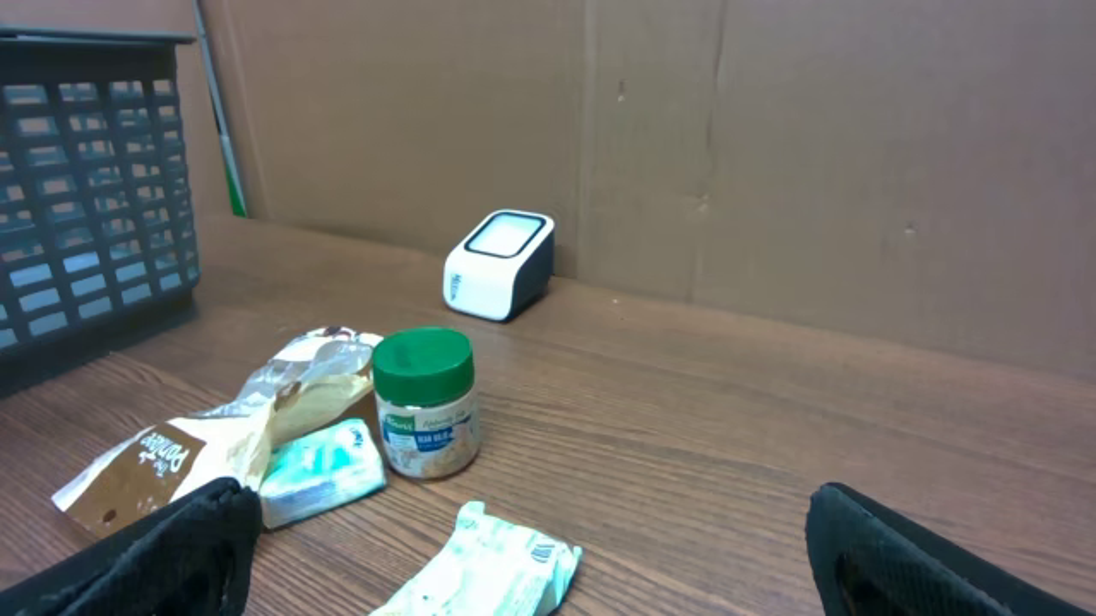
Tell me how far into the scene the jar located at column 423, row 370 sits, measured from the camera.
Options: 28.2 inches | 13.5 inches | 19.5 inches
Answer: 13.5 inches
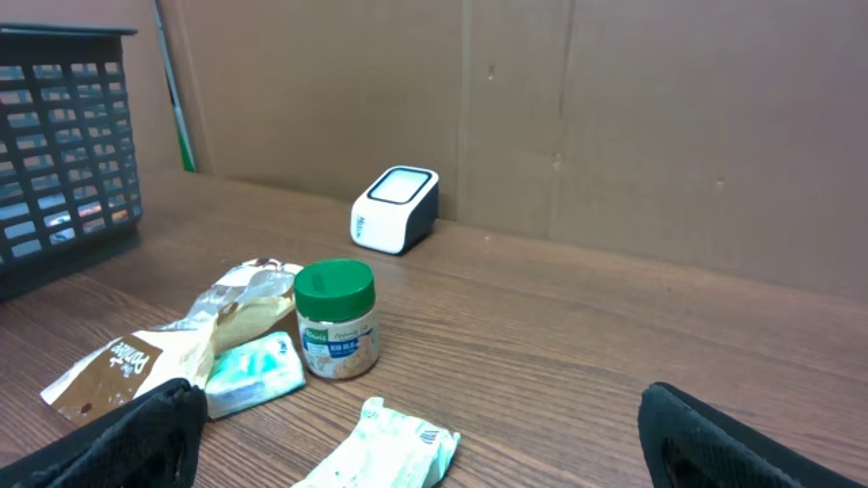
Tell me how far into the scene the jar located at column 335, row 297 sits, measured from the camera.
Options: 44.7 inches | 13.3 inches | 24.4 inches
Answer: 13.3 inches
